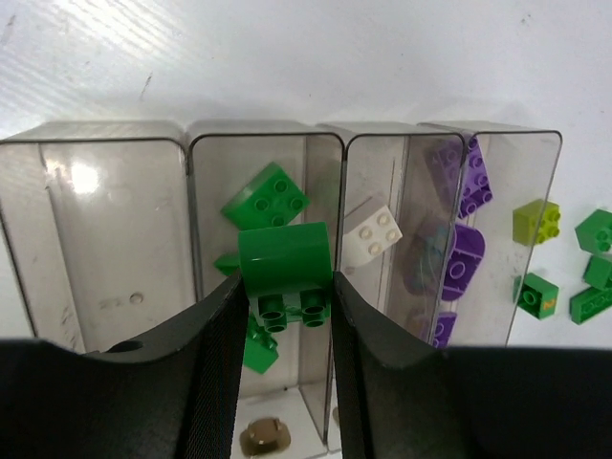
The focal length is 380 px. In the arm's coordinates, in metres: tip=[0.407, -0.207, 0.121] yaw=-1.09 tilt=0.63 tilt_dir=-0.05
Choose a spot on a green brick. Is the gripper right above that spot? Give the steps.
Green brick: at (271, 201)
Spot straight below the gripper: (289, 276)
Gap right in the image ≈ 0.017 m, after correcting for the viewing angle (in raw pixels, the point is left of the landing spot)
Gap up in the image ≈ 0.006 m
Image right, in the arm's axes = (cos(yaw), sin(yaw)) = (cos(-1.09), sin(-1.09)) = (0.462, -0.887)
Image up, in the arm's axes = (-sin(yaw), cos(yaw)) = (0.887, 0.462)
Move = gap right × image right + gap up × image up = 0.017 × (0.462, -0.887) + 0.006 × (0.887, 0.462) = (0.013, -0.012) m
New position = tip + move = (0.407, -0.207) + (0.013, -0.012) = (0.420, -0.219) m
Length of the move = √(0.013² + (-0.012)²) = 0.018 m
Lined up (within 0.02 m)? 0.018 < 0.02, so yes
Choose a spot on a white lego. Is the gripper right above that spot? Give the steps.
White lego: at (370, 227)
Spot straight below the gripper: (289, 276)
Gap right in the image ≈ 0.088 m
Gap up in the image ≈ -0.019 m, after correcting for the viewing angle (in raw pixels, the point is above the landing spot)
Image right, in the arm's axes = (cos(yaw), sin(yaw)) = (cos(-1.09), sin(-1.09)) = (0.462, -0.887)
Image up, in the arm's axes = (-sin(yaw), cos(yaw)) = (0.887, 0.462)
Move = gap right × image right + gap up × image up = 0.088 × (0.462, -0.887) + (-0.019) × (0.887, 0.462) = (0.024, -0.087) m
New position = tip + move = (0.407, -0.207) + (0.024, -0.087) = (0.431, -0.294) m
Length of the move = √(0.024² + (-0.087)²) = 0.090 m
Lined up (within 0.02 m)? 0.090 ≥ 0.02, so no
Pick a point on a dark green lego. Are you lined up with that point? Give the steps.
Dark green lego: at (538, 294)
Spot straight below the gripper: (289, 276)
Gap right in the image ≈ 0.276 m
Gap up in the image ≈ -0.108 m
Image right, in the arm's axes = (cos(yaw), sin(yaw)) = (cos(-1.09), sin(-1.09)) = (0.462, -0.887)
Image up, in the arm's axes = (-sin(yaw), cos(yaw)) = (0.887, 0.462)
Move = gap right × image right + gap up × image up = 0.276 × (0.462, -0.887) + (-0.108) × (0.887, 0.462) = (0.032, -0.295) m
New position = tip + move = (0.407, -0.207) + (0.032, -0.295) = (0.439, -0.502) m
Length of the move = √(0.032² + (-0.295)²) = 0.297 m
Lined up (within 0.02 m)? 0.297 ≥ 0.02, so no
